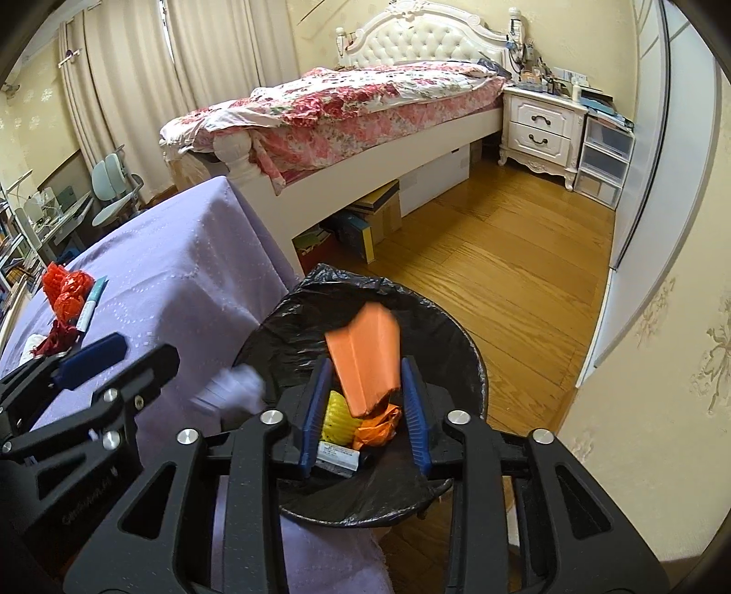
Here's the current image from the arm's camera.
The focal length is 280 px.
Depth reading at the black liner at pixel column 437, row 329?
29.7 cm
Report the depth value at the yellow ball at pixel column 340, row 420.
28.7 cm
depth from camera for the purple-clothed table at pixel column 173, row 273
20.4 cm
